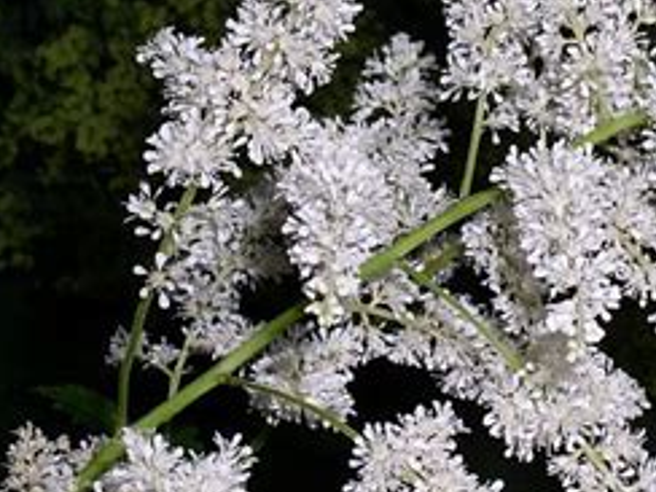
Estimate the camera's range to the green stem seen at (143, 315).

47.3 centimeters

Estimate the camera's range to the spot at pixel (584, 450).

48.3 centimeters

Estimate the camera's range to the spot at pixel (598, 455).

48.2 centimeters

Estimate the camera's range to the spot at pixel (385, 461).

47.6 centimeters

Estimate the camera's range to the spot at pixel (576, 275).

44.7 centimeters

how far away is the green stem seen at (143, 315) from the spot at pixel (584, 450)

8.0 centimeters

